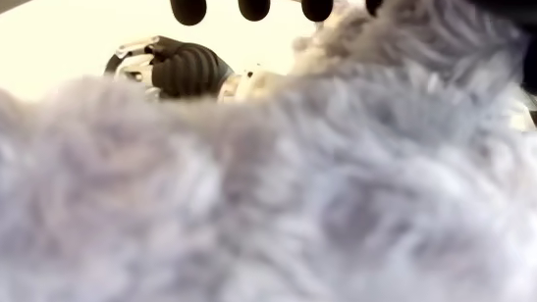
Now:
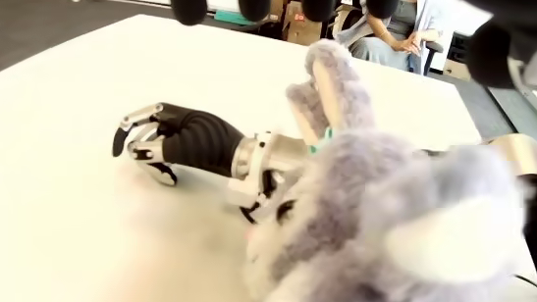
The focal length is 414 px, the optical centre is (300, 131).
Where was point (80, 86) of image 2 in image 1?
[67, 31]
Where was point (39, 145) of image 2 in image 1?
[24, 86]
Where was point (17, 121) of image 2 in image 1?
[3, 64]
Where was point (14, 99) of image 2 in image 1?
[2, 45]
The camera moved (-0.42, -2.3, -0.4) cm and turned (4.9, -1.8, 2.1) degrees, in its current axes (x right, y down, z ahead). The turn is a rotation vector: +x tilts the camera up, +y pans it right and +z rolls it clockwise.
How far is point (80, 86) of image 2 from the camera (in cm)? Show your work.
Same point in image 1: (67, 31)
Lens distortion: too large to triangulate
Estimated depth ≈ 53.4 cm
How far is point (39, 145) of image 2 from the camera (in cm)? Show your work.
Same point in image 1: (24, 86)
Lens distortion: too large to triangulate
Estimated depth ≈ 39.0 cm
